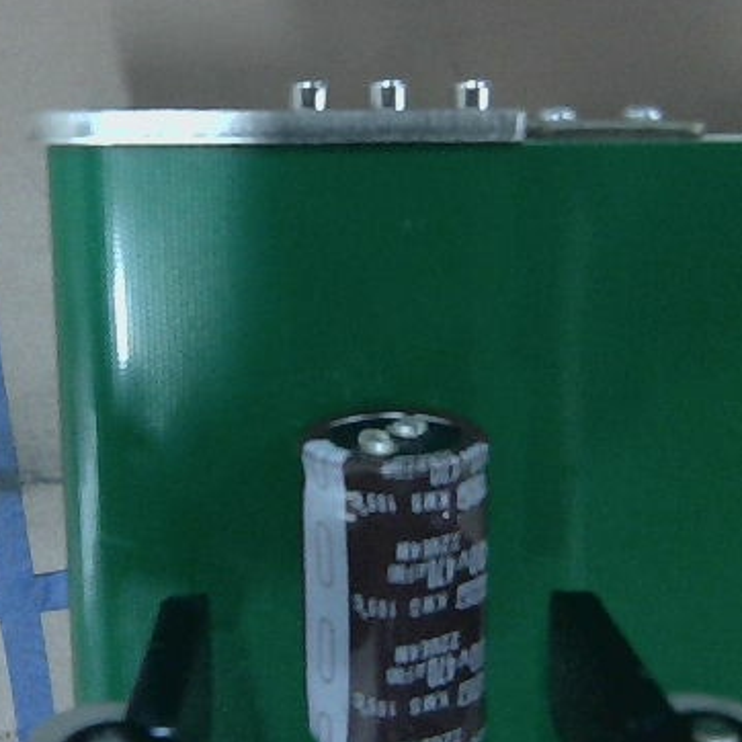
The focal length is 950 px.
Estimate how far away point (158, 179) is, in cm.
15.9
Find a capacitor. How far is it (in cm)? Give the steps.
Pixel: (394, 501)
Edges: (306, 592), (484, 592)
Span in the image = 484 - 306 = 178 px
Real span ≈ 2.7 cm
Depth = focal length · real span / span in the image = 950 · 2.7 / 178 = 14.4 cm
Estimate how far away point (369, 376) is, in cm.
16.4
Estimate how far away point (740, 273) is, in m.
0.173
